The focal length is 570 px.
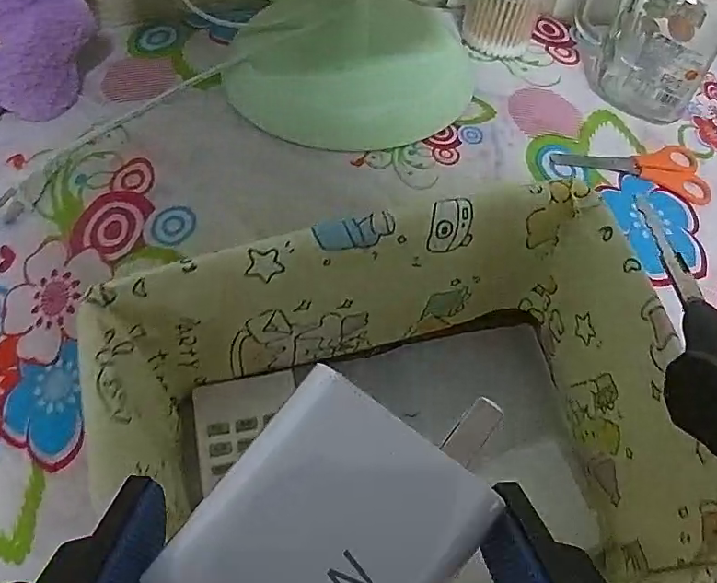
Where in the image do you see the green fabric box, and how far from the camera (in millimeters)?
(167, 378), 222 millimeters

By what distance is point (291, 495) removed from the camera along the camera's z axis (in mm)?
95

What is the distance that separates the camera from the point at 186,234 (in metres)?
0.305

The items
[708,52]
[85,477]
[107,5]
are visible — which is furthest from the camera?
[107,5]

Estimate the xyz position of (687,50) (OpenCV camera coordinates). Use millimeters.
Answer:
(228, -170, 318)

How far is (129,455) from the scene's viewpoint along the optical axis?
0.159m

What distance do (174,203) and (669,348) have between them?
0.267 m

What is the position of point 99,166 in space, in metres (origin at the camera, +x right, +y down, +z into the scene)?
(-0.164, -0.083, 0.330)

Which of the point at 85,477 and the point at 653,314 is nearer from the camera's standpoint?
the point at 653,314

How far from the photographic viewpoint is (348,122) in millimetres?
340

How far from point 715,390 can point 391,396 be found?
0.535ft

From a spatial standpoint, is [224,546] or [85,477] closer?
[224,546]

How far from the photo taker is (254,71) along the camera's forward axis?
1.157ft

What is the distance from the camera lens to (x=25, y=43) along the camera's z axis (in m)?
0.299

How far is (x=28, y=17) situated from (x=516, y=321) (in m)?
0.351

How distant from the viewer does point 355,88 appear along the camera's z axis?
0.344 metres

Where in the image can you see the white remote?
[236, 433]

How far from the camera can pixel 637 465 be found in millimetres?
196

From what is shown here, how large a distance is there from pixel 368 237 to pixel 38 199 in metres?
0.242
